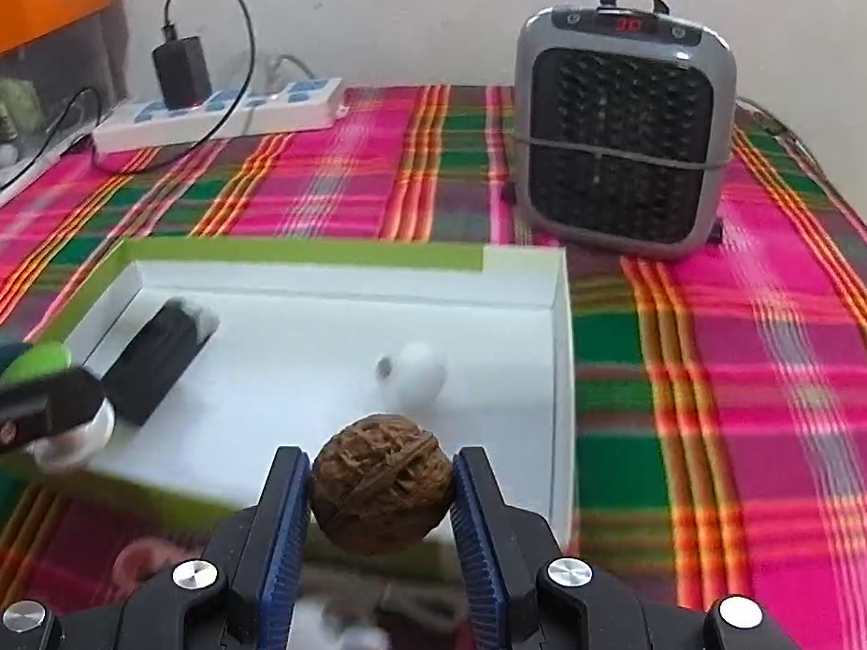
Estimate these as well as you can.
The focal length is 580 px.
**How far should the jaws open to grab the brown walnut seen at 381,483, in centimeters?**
2.9 cm

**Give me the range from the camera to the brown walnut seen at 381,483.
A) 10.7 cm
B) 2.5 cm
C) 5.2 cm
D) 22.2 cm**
A)

